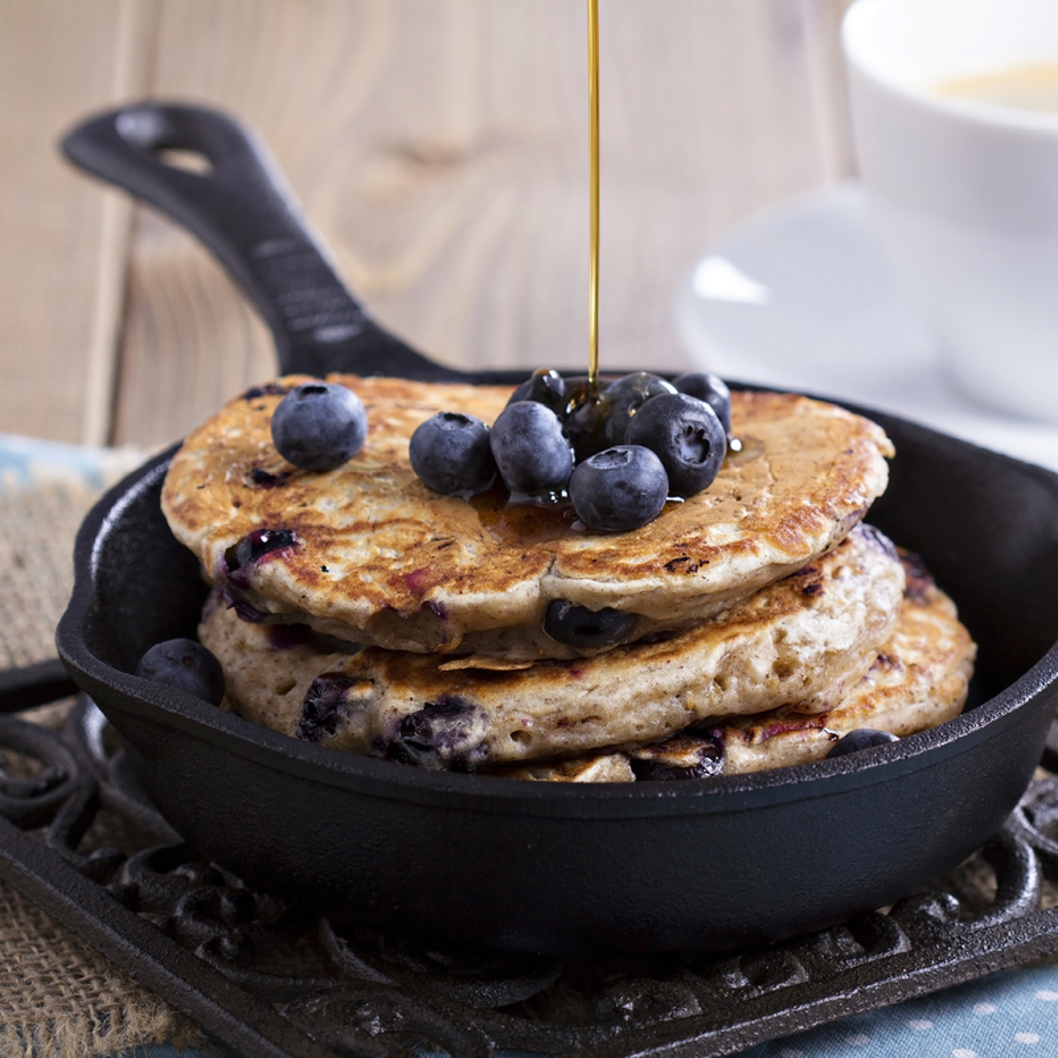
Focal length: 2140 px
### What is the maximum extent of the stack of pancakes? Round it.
11 centimetres

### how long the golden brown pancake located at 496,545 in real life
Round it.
10 centimetres

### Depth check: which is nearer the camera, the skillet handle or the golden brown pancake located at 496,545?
the golden brown pancake

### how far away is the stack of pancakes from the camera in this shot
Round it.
29 centimetres

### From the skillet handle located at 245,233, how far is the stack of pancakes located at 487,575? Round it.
16 centimetres

